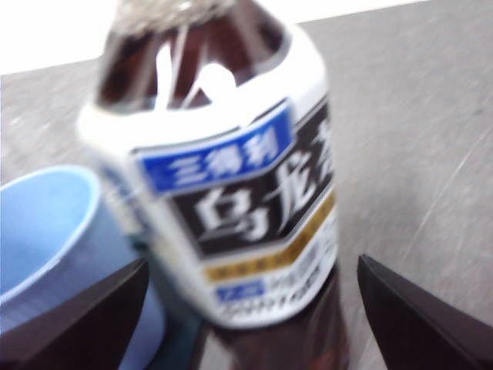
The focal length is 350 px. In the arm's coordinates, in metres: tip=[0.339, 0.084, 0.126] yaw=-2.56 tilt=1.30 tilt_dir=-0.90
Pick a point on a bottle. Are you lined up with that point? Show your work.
Bottle: at (231, 178)
Going straight down, the gripper lands at: (255, 267)
Gap right in the image ≈ 0.010 m, ignoring height (the point only appears left of the landing spot because of the viewpoint)
Gap up in the image ≈ -0.021 m, ignoring height (the point only appears above the landing spot because of the viewpoint)
Image right, in the arm's axes = (cos(yaw), sin(yaw)) = (cos(-2.56), sin(-2.56)) = (-0.836, -0.549)
Image up, in the arm's axes = (-sin(yaw), cos(yaw)) = (0.549, -0.836)
Move = gap right × image right + gap up × image up = 0.010 × (-0.836, -0.549) + (-0.021) × (0.549, -0.836) = (-0.020, 0.012) m
Goal = tip + move = (0.339, 0.084) + (-0.020, 0.012) = (0.319, 0.096) m
Distance to move = √((-0.020)² + 0.012²) = 0.023 m
Lined up (within 0.02 m)? 0.023 ≥ 0.02, so no
